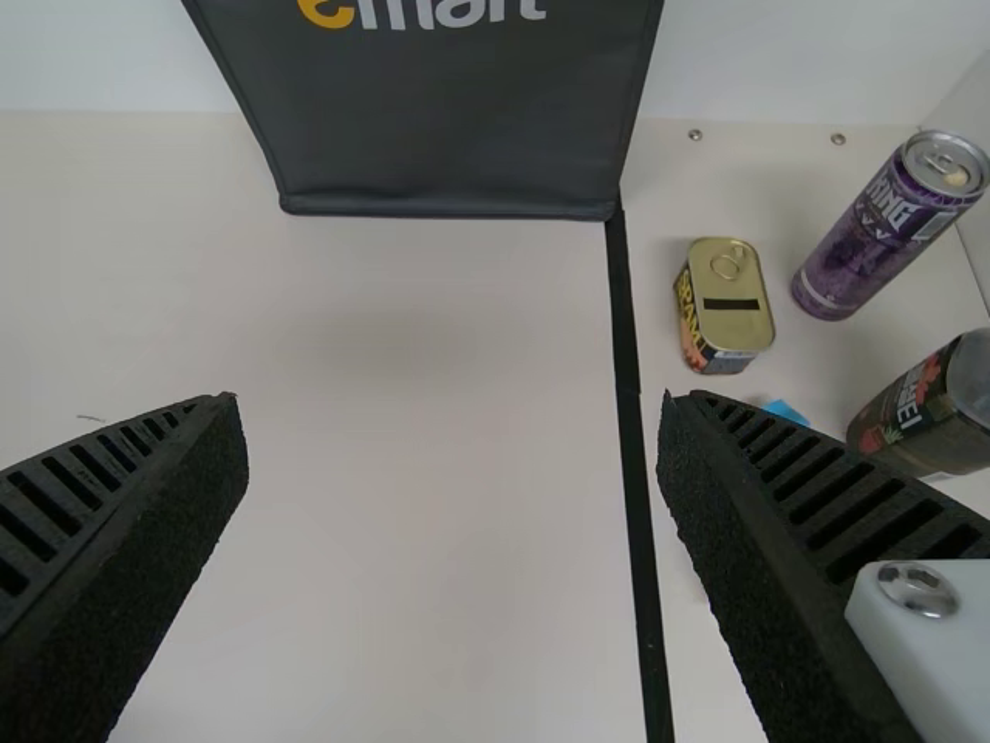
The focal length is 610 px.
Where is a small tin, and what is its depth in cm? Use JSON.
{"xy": [727, 318], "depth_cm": 45.2}
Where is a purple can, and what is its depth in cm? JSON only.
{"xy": [936, 174], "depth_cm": 37.8}
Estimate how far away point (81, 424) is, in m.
0.457
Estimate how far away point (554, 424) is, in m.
0.462
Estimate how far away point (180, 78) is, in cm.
56.2
